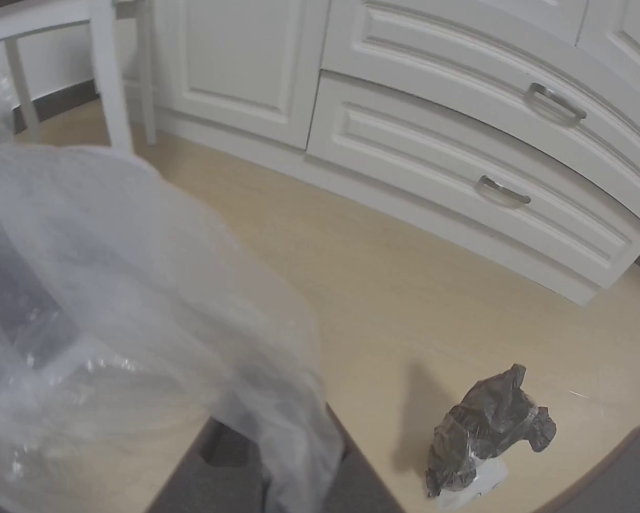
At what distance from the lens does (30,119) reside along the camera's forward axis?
1.207 ft

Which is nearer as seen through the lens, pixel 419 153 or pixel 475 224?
pixel 419 153

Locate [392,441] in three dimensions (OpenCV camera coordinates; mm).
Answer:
(97, 228, 304)

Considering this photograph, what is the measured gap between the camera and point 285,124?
0.52m

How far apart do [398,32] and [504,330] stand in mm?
538

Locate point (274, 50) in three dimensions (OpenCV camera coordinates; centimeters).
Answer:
(-7.2, -39.0, 41.9)

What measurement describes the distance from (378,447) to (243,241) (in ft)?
1.21

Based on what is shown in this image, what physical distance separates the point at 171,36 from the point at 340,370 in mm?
755

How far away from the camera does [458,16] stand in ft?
0.96

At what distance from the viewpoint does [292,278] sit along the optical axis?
1.413 ft

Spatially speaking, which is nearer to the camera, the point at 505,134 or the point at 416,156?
the point at 505,134

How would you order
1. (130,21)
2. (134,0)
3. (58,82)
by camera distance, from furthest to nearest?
(58,82)
(130,21)
(134,0)

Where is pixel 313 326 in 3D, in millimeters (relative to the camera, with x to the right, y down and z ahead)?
(-7, 99, 381)

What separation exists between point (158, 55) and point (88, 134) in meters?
0.35

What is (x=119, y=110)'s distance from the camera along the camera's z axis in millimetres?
237

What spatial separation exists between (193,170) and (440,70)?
546 millimetres

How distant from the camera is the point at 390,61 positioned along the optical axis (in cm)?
37.3

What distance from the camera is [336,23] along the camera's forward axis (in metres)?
0.35

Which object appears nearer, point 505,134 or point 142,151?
point 505,134

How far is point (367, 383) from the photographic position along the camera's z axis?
1.140ft

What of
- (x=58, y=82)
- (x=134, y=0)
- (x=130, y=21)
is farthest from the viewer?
(x=58, y=82)

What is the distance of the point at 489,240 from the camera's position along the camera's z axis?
21.55 inches

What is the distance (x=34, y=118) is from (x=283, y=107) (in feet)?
2.16
